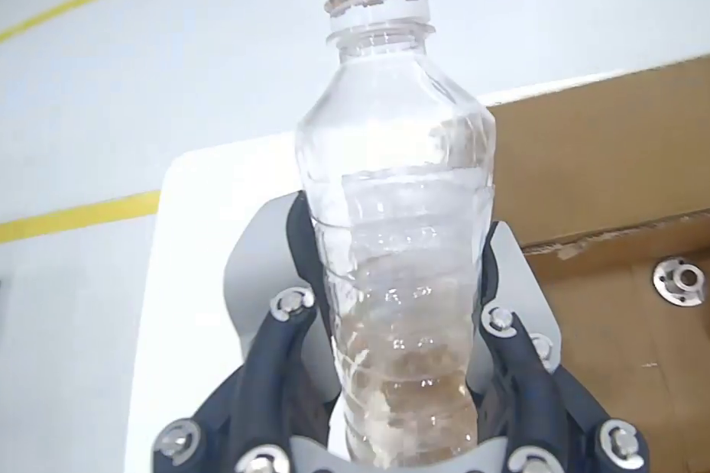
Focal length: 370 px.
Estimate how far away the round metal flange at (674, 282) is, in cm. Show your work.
Actual size ≈ 5.9 cm
Opposite edges: (653, 282), (705, 282)
Size in pixels = 705 - 653 = 52 px
Distance = focal length · actual size / size in pixels = 370 · 5.9 / 52 = 42.0 cm
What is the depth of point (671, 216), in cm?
26.8
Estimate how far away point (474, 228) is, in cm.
10.6
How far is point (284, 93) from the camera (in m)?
1.45
